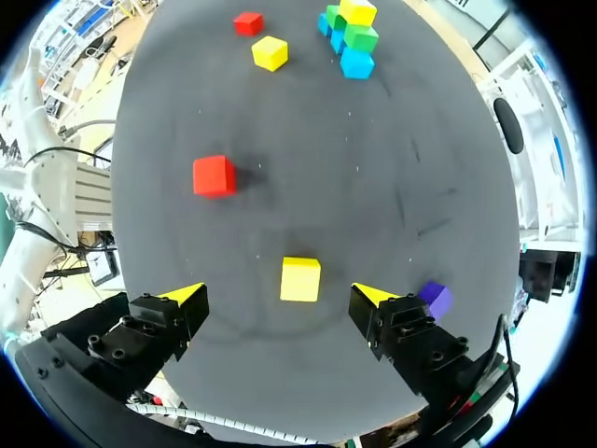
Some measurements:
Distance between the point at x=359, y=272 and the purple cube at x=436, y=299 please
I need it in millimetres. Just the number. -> 93
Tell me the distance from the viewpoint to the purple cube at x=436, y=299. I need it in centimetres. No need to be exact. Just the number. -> 14
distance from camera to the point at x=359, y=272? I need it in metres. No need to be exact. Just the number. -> 0.18
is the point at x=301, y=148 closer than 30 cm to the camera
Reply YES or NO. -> YES
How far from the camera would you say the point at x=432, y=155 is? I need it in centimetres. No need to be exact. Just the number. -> 18
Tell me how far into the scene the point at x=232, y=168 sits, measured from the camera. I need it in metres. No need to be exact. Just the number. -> 0.18
